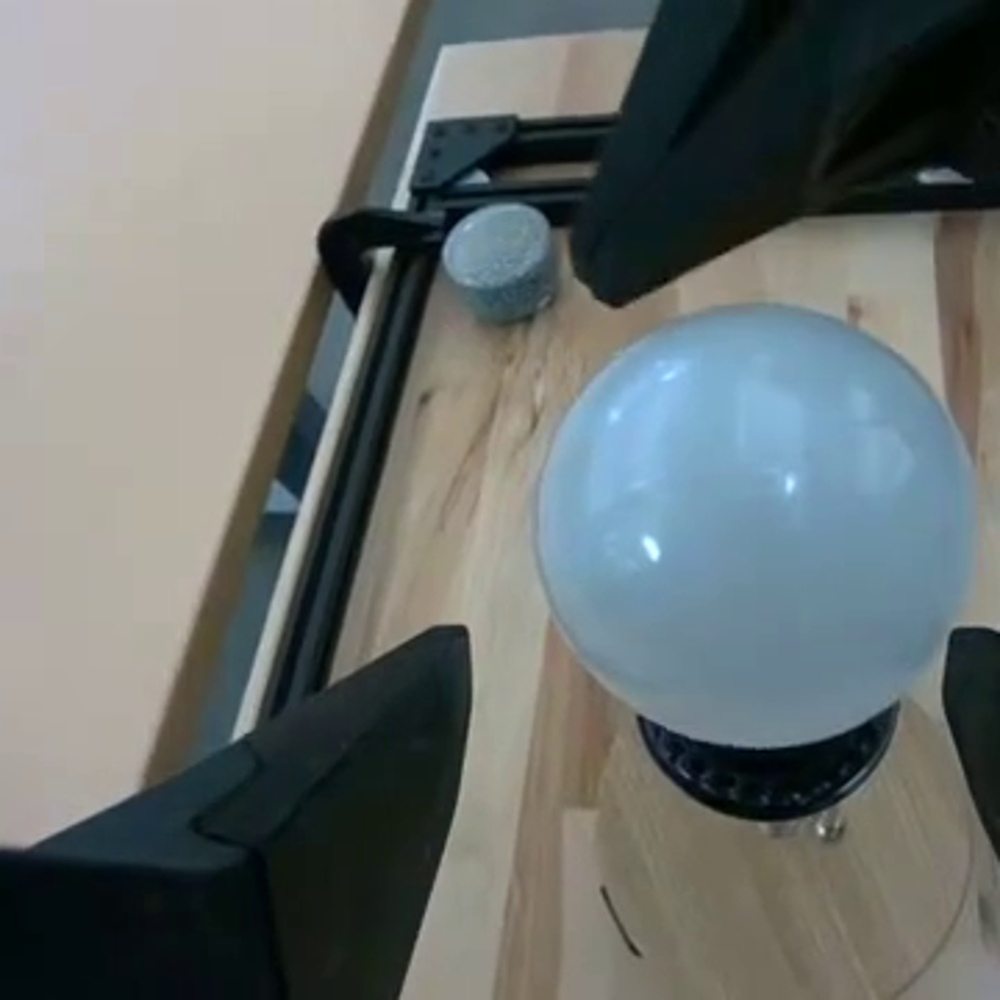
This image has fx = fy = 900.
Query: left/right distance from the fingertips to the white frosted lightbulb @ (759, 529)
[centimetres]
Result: 0.5 centimeters right
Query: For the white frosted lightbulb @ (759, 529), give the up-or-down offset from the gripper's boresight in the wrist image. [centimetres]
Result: 1.7 centimeters up
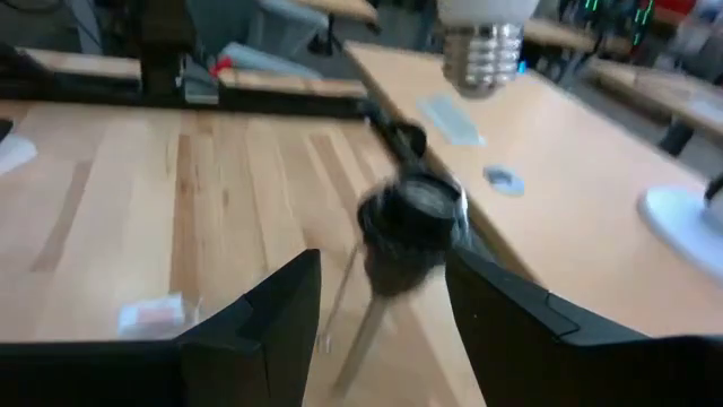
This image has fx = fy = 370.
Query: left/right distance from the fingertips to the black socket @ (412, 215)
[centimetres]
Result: 1.0 centimeters right
